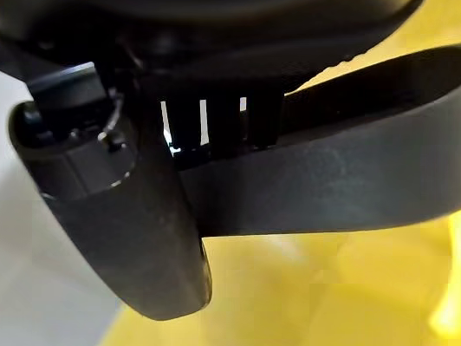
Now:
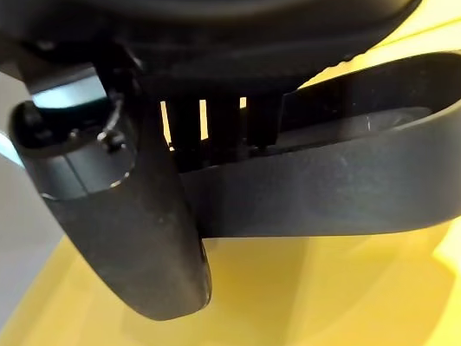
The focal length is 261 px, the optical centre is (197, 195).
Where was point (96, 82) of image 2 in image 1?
moved
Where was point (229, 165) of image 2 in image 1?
on the gripper
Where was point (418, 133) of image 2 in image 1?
moved
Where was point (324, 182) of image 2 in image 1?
moved
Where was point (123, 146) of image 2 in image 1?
on the gripper
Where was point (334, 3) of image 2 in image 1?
on the gripper
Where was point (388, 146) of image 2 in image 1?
moved
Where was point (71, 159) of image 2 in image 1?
on the gripper
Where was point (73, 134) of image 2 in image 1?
on the gripper
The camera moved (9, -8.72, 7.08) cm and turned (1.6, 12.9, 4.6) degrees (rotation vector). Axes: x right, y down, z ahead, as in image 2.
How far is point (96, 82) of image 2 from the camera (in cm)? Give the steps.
Match in image 1: it moved, so can't triangulate
Estimated depth ≈ 5.3 cm
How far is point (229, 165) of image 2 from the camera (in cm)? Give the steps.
Match in image 1: it moves with the camera, so can't triangulate
Estimated depth ≈ 8.4 cm
